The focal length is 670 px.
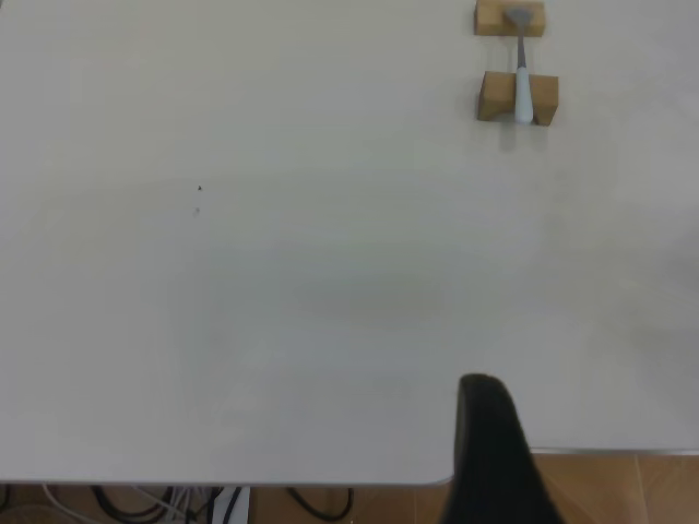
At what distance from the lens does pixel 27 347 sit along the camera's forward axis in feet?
1.621

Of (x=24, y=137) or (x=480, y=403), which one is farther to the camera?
(x=24, y=137)

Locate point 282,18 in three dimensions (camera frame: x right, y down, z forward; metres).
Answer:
(-0.071, -0.239, 0.637)

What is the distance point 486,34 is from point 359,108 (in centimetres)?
14.4

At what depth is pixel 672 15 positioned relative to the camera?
62.8 centimetres

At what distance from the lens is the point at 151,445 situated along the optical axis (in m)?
0.461

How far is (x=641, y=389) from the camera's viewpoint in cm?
47.2

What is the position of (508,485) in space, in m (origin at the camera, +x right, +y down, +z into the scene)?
(0.020, 0.028, 0.088)

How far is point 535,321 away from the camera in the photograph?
496 millimetres

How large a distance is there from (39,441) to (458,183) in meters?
0.366

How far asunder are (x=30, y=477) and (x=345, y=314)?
24.1 centimetres

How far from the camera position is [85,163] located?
22.29 inches

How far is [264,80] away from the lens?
0.603 meters

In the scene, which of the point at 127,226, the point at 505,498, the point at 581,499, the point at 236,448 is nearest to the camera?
the point at 505,498

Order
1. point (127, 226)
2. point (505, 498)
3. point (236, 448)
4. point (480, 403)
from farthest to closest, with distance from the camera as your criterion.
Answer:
point (127, 226) → point (236, 448) → point (480, 403) → point (505, 498)

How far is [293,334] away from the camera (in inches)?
19.47

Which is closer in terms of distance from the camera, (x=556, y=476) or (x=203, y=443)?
(x=203, y=443)

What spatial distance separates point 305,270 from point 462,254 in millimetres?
123

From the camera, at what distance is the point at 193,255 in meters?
0.525

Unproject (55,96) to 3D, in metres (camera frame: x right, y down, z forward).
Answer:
(-0.267, -0.154, 0.599)

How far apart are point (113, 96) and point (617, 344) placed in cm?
46.8

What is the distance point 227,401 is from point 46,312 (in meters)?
0.157

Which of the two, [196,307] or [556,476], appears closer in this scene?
[196,307]
